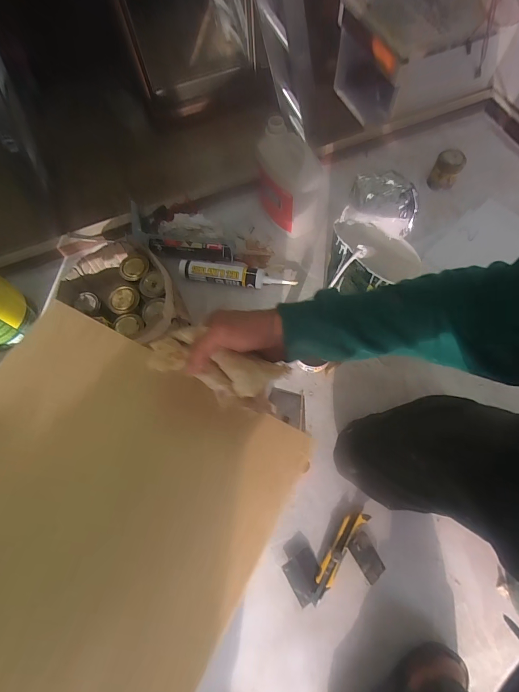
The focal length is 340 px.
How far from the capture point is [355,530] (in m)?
0.66

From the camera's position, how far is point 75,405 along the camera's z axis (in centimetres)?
46.8

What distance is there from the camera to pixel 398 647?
593 millimetres

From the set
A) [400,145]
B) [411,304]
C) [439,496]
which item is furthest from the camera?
[400,145]

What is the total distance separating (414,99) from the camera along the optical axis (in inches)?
40.25

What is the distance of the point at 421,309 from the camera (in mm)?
340

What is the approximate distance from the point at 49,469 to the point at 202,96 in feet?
5.80

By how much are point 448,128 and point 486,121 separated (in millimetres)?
118

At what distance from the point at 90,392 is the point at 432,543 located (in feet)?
2.24

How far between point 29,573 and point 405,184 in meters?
0.81

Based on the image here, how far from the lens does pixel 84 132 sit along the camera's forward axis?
174.8 centimetres

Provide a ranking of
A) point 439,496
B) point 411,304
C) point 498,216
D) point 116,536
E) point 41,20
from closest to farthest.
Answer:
point 411,304
point 116,536
point 439,496
point 498,216
point 41,20

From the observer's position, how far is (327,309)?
14.16 inches

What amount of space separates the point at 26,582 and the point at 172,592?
0.16 m

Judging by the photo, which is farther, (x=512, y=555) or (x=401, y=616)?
(x=401, y=616)

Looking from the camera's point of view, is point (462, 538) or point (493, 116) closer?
point (462, 538)

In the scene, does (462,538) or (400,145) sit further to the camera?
(400,145)

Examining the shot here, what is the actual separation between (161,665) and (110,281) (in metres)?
0.78

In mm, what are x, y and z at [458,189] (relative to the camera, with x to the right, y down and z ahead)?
(591, -465, 1009)

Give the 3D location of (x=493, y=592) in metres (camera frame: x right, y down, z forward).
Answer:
(0.432, 0.454, 0.627)

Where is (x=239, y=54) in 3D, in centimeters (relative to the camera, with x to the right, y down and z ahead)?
(-9.5, -140.8, 164.3)

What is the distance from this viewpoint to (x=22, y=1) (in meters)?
1.22

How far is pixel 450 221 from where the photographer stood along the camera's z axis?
97.4cm
